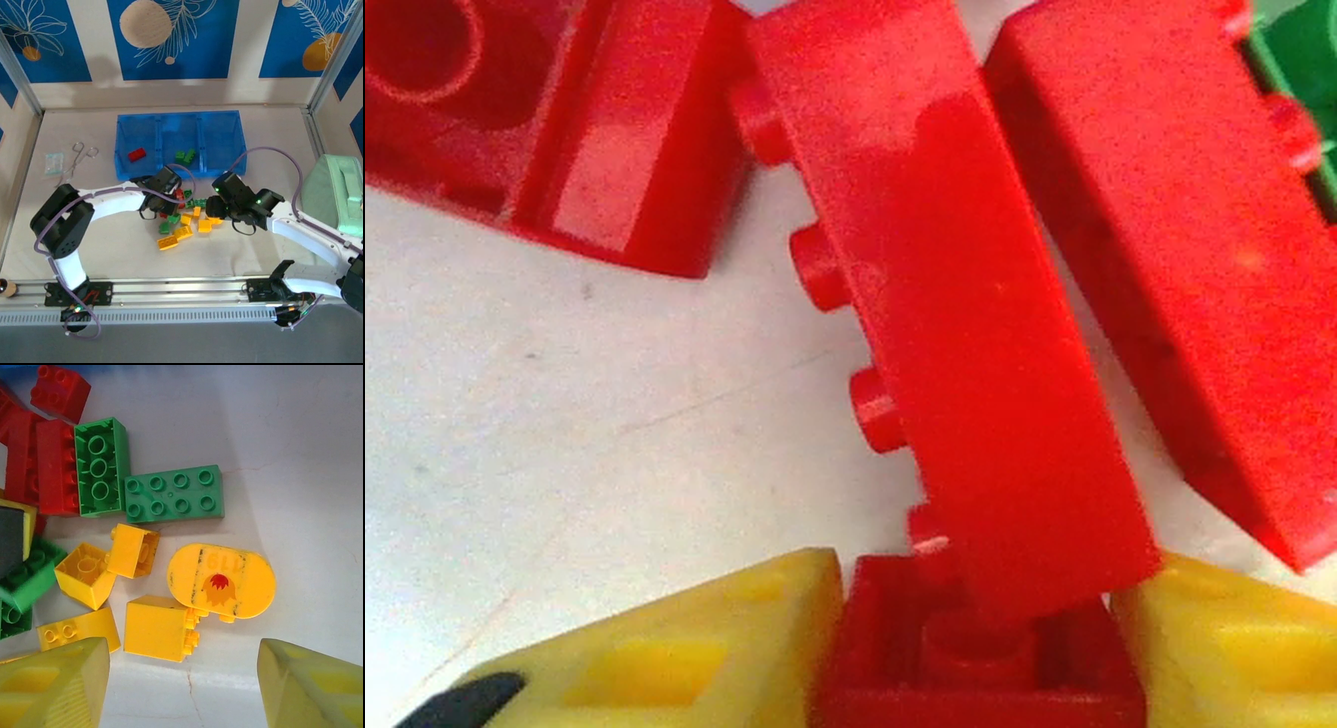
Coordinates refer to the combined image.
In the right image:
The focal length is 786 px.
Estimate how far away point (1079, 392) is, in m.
0.074
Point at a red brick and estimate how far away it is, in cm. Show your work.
Position in the image: (975, 699)
Endpoints: (825, 663), (1133, 663)
Size in the image = 1133 − 825 = 308 px
Physical size ≈ 3.1 cm
Distance = focal length × physical size ÷ size in the image = 786 × 3.1 ÷ 308 = 7.9 cm
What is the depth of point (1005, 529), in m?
0.074
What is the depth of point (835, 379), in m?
0.104
